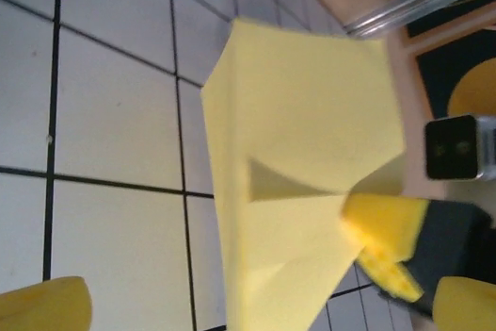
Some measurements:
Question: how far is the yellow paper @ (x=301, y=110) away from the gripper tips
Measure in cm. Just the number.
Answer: 12.1

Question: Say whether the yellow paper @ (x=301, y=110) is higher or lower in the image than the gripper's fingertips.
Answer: higher

